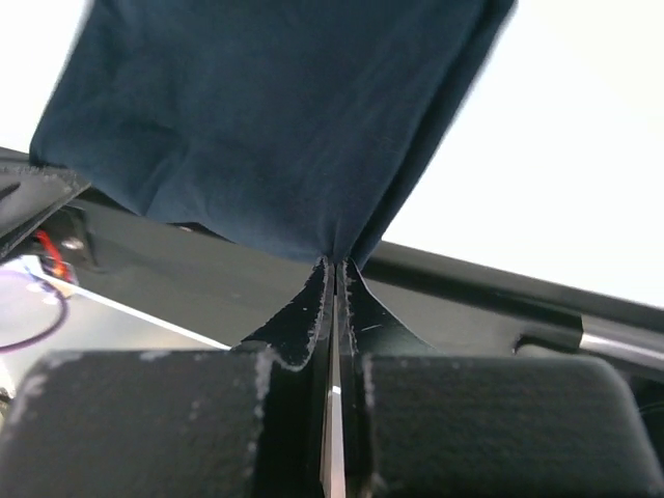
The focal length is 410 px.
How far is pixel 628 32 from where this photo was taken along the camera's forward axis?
0.193 m

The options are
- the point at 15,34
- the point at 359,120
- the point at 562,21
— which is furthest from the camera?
the point at 15,34

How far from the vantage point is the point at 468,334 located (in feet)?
0.961

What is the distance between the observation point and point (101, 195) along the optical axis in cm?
40.2

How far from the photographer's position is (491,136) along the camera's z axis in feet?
0.771

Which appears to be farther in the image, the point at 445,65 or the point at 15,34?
the point at 15,34

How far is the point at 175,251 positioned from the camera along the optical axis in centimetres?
38.5

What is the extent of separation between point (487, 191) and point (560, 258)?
6.2cm

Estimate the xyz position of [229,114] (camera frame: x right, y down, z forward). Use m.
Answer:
(-0.078, -0.097, 0.293)

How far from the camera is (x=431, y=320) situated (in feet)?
0.989

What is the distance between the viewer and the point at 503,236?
0.835 ft

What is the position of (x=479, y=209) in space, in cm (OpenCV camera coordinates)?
(9.2, -2.4, 25.4)

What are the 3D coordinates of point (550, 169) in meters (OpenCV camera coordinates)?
(0.125, -0.045, 0.229)

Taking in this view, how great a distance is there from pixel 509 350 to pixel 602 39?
19.8 centimetres

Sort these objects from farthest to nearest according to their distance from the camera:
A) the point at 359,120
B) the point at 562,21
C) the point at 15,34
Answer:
the point at 15,34, the point at 359,120, the point at 562,21

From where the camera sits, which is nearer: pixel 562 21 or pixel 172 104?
pixel 562 21

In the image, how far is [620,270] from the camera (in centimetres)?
23.3

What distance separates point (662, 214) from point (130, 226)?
0.428 meters

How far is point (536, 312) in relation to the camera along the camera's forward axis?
26.5cm

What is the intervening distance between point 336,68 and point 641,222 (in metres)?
0.201

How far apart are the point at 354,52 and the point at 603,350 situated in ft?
0.818

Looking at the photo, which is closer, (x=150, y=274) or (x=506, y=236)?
(x=506, y=236)

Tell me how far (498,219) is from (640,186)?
0.075m
